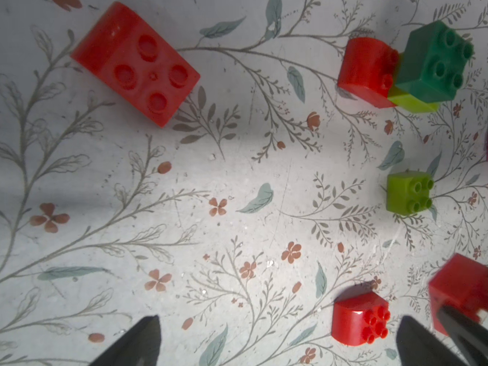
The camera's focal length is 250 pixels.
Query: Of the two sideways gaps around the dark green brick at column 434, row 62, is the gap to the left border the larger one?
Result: yes
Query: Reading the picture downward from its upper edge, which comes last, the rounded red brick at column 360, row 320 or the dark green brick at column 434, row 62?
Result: the rounded red brick
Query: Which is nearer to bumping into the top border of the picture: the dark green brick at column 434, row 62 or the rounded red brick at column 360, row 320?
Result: the dark green brick
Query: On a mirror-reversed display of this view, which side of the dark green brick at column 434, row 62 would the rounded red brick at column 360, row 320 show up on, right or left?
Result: right
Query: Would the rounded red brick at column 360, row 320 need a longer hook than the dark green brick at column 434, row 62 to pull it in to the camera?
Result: yes
